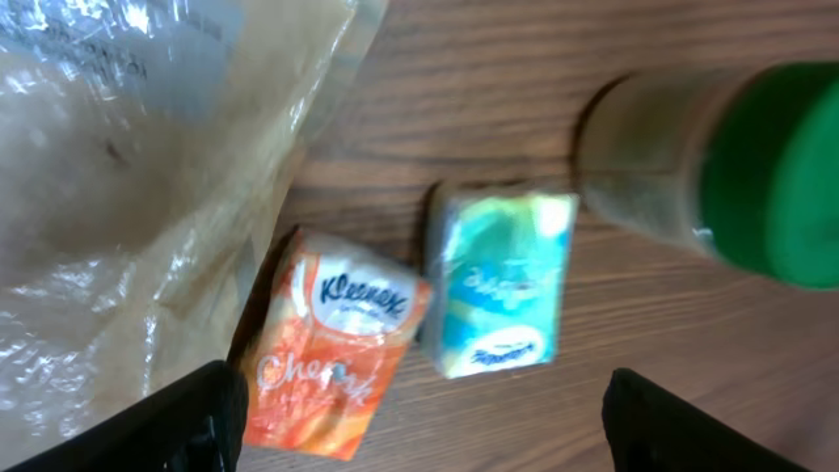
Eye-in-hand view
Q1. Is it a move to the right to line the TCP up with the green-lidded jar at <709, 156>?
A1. yes

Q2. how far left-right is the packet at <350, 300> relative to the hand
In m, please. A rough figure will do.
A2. The horizontal offset in the image from the tool tip to the packet at <350, 300> is 0.02 m to the left.

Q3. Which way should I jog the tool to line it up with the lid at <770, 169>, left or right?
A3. With respect to the fingers, the lid at <770, 169> is located on the right.

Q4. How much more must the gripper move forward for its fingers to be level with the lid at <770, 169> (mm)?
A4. The lid at <770, 169> lies ahead of the gripper tips, along the gripper axis, by 40 mm.

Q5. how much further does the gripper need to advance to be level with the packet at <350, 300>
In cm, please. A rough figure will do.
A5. In the gripper's forward direction, the gap from the tips to the packet at <350, 300> measures 5 cm.

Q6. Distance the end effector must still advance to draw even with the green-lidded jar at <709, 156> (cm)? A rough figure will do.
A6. In the pointing direction, the distance still to close between the jaws and the green-lidded jar at <709, 156> is 5 cm.

